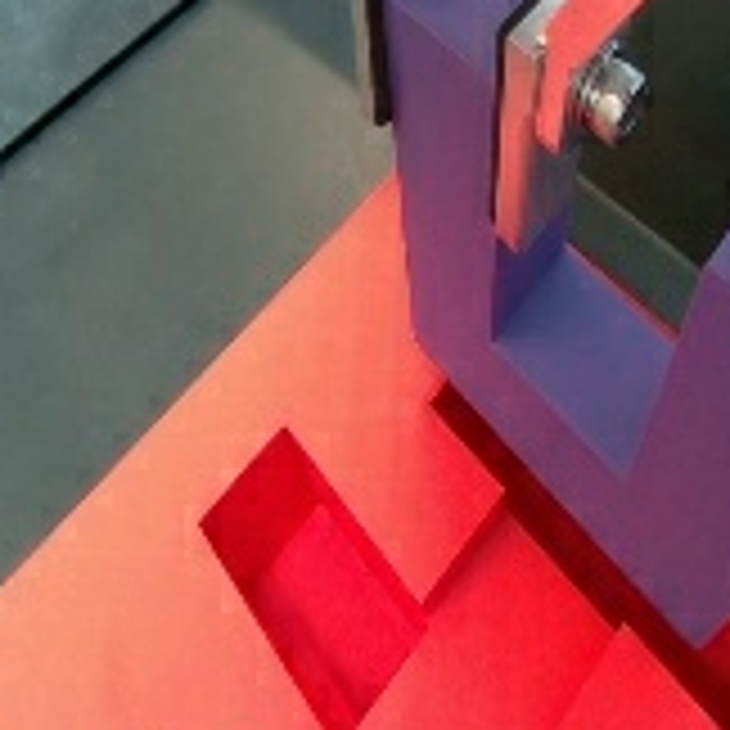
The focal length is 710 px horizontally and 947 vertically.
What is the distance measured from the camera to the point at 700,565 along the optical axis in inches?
5.96

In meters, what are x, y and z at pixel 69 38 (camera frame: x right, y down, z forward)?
(-0.163, -0.136, 0.393)

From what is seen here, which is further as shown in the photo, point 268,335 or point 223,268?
point 223,268

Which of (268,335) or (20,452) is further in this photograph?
(20,452)

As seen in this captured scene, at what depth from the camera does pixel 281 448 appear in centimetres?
22.9

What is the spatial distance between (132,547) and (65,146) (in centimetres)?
22.9

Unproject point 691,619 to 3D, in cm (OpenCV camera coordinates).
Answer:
(8.0, 4.7, 16.9)

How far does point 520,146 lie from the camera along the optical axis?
122mm

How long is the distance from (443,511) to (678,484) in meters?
0.075

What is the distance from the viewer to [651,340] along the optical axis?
0.566ft

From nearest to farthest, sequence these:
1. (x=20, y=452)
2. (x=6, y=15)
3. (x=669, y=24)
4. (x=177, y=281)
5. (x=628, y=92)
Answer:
(x=628, y=92)
(x=669, y=24)
(x=20, y=452)
(x=177, y=281)
(x=6, y=15)

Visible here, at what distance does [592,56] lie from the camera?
0.343 feet

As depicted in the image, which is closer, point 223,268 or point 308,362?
point 308,362

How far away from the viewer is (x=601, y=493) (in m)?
0.172

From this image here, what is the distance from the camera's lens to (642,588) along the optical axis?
0.588ft

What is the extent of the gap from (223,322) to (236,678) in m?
0.144

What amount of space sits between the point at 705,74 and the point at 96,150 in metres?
0.298

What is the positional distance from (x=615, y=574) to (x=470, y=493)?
0.148 ft

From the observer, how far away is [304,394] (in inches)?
8.95

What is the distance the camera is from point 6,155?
388 millimetres

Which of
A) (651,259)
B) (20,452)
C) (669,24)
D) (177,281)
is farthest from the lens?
(177,281)

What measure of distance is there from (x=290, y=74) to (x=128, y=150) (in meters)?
0.090

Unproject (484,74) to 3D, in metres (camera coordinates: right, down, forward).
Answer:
(0.021, -0.039, 0.121)
